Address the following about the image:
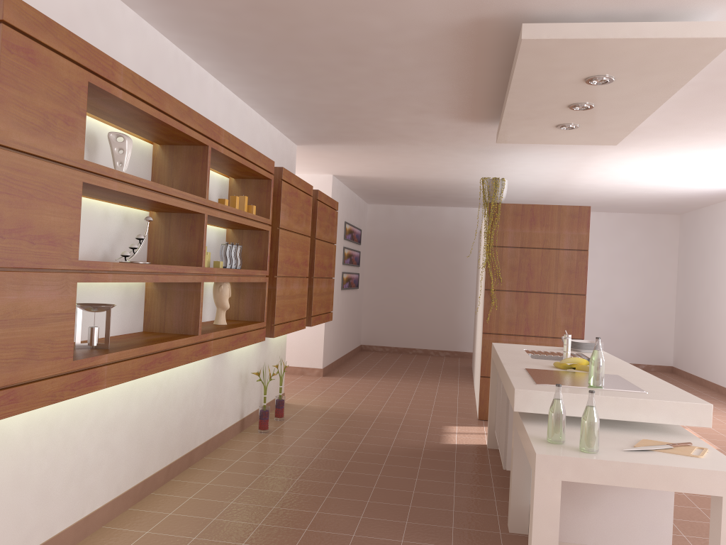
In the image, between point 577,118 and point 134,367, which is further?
point 577,118

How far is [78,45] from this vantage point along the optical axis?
2.06 m

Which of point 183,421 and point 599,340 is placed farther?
point 183,421

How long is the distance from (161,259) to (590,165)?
15.4ft

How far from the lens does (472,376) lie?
8432mm

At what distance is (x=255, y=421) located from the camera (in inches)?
206

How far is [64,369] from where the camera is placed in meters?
2.07

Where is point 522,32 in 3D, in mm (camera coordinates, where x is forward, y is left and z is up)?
(2810, -715, 1073)

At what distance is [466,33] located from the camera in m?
3.14

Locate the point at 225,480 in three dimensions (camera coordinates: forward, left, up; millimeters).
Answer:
(3761, 825, -1245)

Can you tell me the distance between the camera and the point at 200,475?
3.84 meters

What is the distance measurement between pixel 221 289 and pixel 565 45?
7.49 ft

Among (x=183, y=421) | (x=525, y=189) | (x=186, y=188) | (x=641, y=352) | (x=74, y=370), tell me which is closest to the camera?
(x=74, y=370)

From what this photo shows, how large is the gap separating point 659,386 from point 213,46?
2.96 metres

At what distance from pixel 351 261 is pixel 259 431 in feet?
15.4

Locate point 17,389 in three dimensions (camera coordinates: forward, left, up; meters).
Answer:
(1.86, 1.02, -0.35)

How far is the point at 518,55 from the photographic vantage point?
302 centimetres

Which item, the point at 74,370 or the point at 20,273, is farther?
the point at 74,370

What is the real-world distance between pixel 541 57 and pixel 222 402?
10.1 feet

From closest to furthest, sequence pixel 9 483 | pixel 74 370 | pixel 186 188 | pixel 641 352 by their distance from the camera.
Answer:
pixel 74 370 < pixel 9 483 < pixel 186 188 < pixel 641 352

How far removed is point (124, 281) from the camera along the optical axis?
241 cm

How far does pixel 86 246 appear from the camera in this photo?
8.76 feet

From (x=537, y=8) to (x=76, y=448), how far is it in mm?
2838
